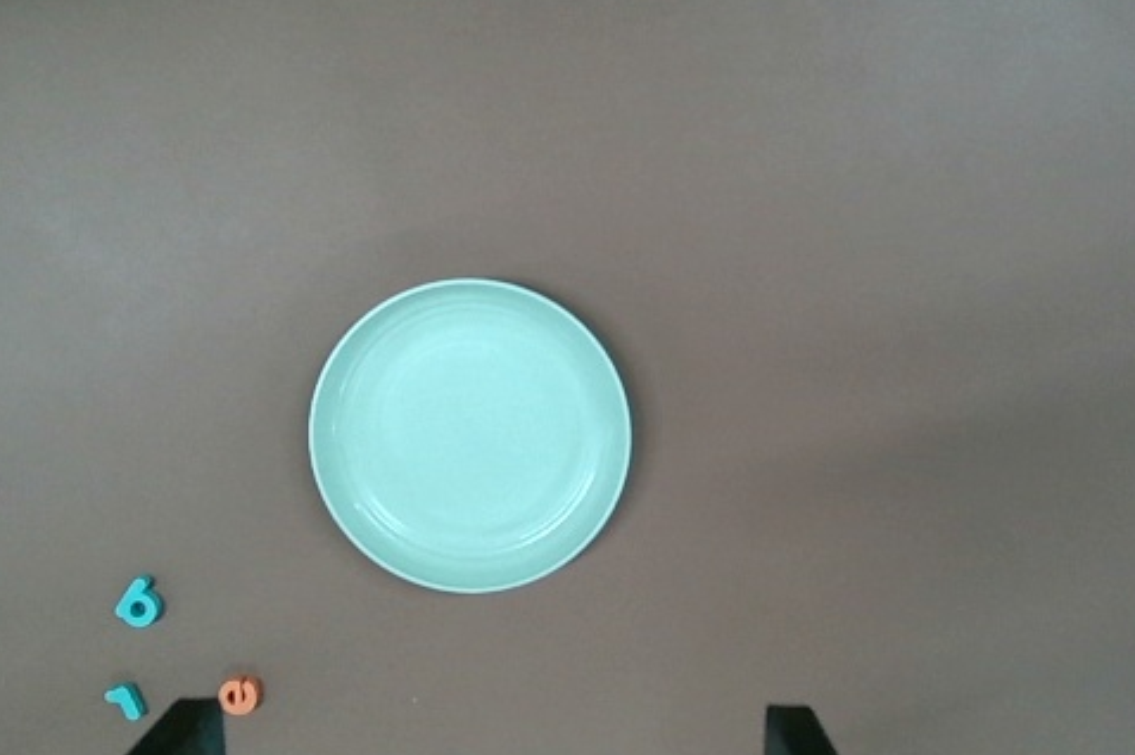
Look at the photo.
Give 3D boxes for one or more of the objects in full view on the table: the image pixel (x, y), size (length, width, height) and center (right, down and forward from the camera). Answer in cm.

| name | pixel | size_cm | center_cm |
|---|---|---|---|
| turquoise plate | [466, 435] | [19.5, 19.4, 1.8] | [-6.1, 3.8, 58.4] |

